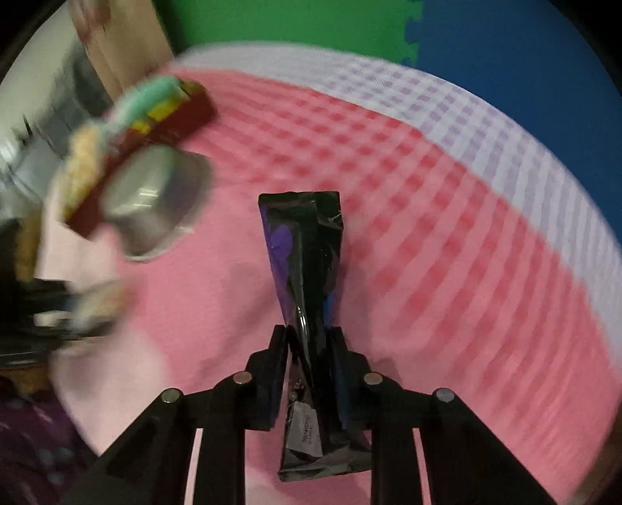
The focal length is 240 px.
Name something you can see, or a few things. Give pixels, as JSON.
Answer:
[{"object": "crumpled black-and-purple foil pouch", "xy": [303, 248]}]

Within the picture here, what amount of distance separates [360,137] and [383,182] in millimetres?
67

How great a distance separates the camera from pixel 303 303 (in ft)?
0.355

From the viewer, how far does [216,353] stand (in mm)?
167

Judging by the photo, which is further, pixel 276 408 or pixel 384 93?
pixel 384 93

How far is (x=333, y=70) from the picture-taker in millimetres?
287

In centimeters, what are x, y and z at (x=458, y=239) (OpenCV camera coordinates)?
(12.8, -2.3, 17.4)

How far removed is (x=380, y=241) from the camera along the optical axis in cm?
18.1

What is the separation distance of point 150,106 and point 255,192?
21.2 centimetres

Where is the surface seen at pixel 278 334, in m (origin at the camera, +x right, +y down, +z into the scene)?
(-0.013, 0.030, 0.103)

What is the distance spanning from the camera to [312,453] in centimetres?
7.5

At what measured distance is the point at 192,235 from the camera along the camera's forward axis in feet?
0.687

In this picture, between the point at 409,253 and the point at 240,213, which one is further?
the point at 240,213

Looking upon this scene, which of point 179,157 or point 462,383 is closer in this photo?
point 462,383

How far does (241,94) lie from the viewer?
297 mm

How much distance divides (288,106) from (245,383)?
1.031 ft

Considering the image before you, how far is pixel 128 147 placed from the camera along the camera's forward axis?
21.1 cm

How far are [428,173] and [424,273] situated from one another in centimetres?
10.5
